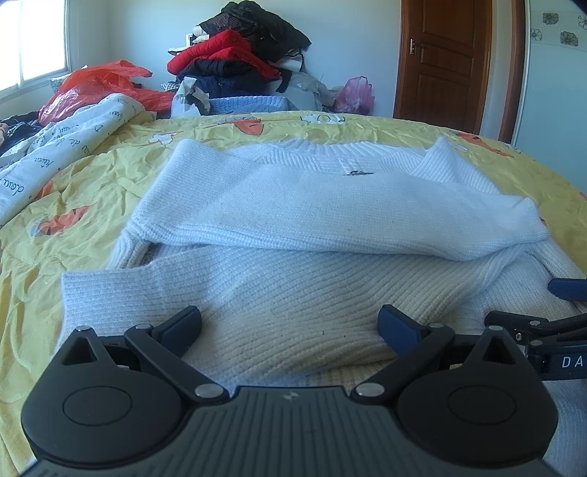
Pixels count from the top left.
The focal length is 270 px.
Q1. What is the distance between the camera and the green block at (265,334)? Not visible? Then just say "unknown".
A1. unknown

Q2. What is the direct line distance between the yellow bedspread at (55,257) and the point at (463,115)? Not visible? Then just say "unknown".
A2. 106.5 in

Q3. What's the range from the camera to the red plastic bag? Not visible? Then just say "unknown".
A3. 24.4 in

Q4. Quick check: how far is the point at (285,337) from the wooden door at (444,62)? Not visible? Then just say "unknown".
A4. 98.6 in

